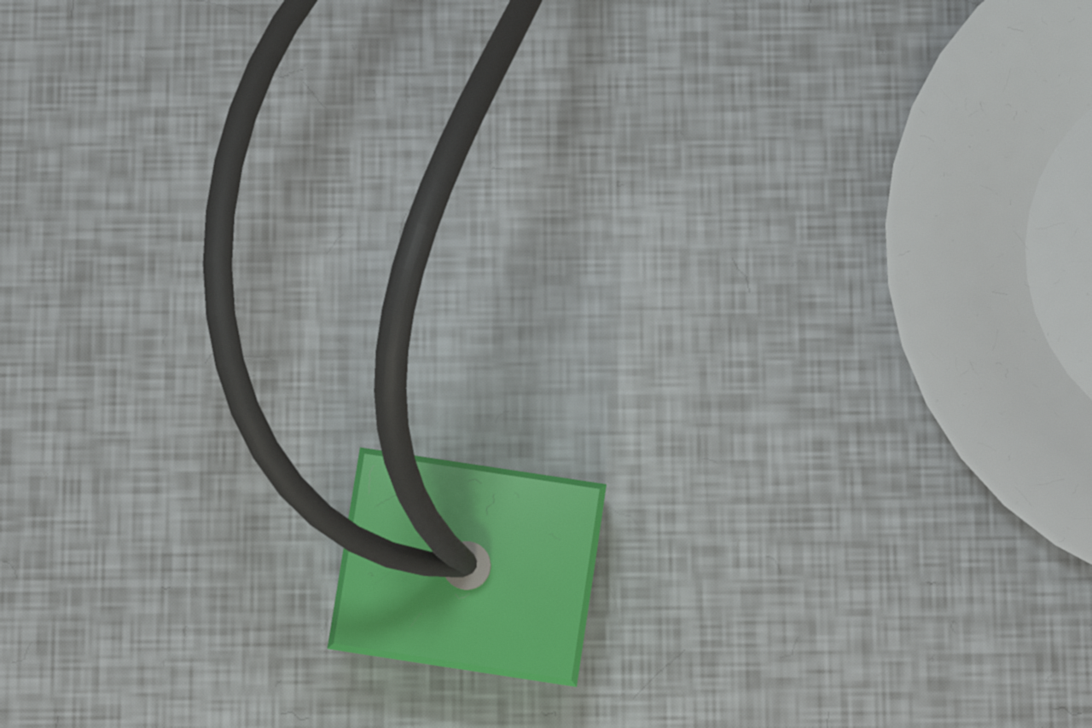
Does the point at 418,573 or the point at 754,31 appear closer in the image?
the point at 418,573

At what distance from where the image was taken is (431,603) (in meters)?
0.661

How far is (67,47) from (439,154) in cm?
27.1

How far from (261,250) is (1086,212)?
28.1 cm

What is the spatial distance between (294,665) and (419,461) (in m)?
0.096

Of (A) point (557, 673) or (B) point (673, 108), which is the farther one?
(B) point (673, 108)

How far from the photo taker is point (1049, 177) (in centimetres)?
73.1

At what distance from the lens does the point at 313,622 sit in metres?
0.718

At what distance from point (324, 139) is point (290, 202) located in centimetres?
2.5

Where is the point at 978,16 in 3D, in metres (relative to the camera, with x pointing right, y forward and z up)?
(0.145, 0.718, 0.116)

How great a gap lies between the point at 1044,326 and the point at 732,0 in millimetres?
155

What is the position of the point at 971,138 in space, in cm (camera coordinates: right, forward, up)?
(14.3, 72.2, 7.6)

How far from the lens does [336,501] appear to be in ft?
2.372

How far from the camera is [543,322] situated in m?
0.730

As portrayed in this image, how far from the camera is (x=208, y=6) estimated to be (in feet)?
2.448

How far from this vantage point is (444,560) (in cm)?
63.3

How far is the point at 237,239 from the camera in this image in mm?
735

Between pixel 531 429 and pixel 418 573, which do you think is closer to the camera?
pixel 418 573

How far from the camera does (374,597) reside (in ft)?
2.171

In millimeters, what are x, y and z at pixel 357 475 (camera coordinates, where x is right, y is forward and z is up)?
(-59, 668, -35)

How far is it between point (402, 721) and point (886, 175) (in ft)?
0.812
